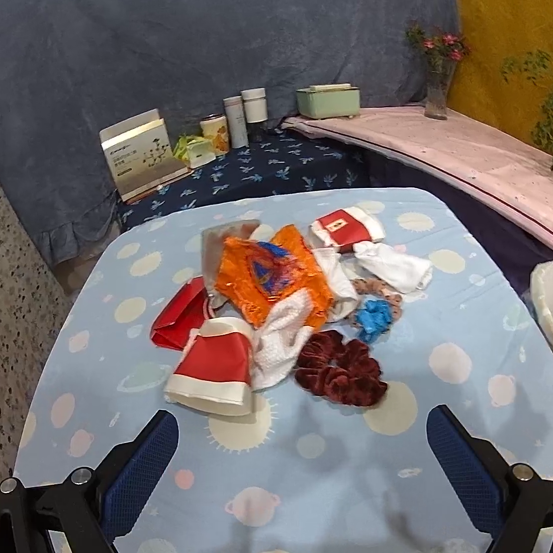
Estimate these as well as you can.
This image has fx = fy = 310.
Input: How far is the dark red scrunchie from me, looking through this camera?
Output: 27.2cm, roughly.
Input: Compare the depth of the table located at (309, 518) and the blue scrap; which is closer to the camera?
Output: The table is closest.
Input: In this picture, how far from the camera is the dark blue shelf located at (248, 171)?
Output: Somewhere near 75.5cm.
Input: check: width of the dark red scrunchie < 20cm? Return a boolean.
Output: true
Input: What's the z-distance of the flat red packet from the camera?
Output: I'd estimate 29.9cm.
Input: How long would a straight line from the orange wrapper located at (271, 280) to the dark red scrunchie located at (341, 368) be?
Output: About 11.6cm, straight-line.
